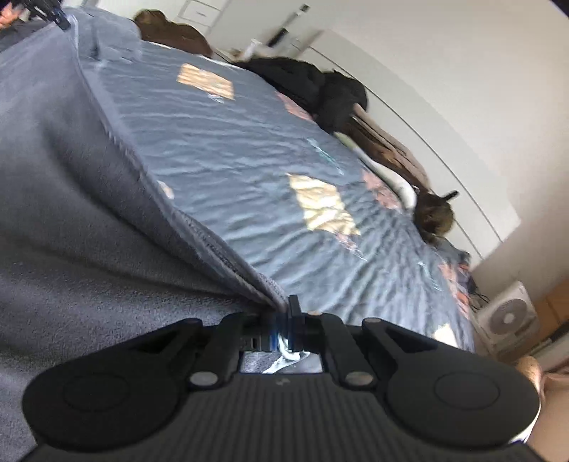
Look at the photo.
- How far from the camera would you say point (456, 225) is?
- 48.5 in
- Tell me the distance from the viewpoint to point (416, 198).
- 44.7 in
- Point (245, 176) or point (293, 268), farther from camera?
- Point (245, 176)
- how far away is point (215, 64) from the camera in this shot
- 32.4 in
